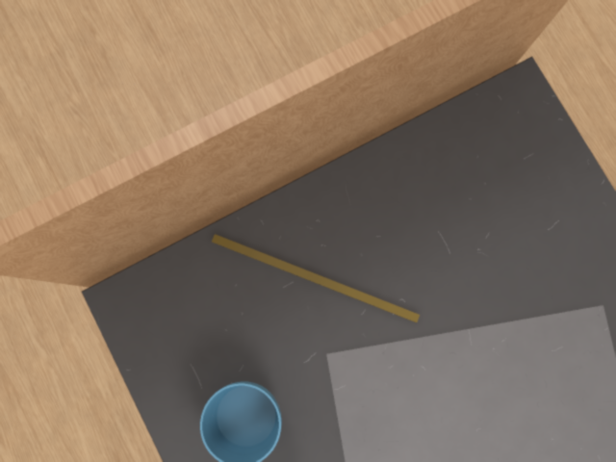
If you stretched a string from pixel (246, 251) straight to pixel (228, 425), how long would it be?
215 millimetres

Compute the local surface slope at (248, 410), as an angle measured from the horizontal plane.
0°

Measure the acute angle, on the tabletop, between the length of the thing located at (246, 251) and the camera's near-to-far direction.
69°

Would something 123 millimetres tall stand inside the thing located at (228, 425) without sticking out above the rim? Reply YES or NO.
NO

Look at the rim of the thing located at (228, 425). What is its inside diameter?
86 millimetres

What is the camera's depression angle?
82°

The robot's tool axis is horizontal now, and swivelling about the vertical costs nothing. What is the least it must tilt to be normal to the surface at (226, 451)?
6°

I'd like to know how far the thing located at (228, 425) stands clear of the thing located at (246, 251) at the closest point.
142 millimetres

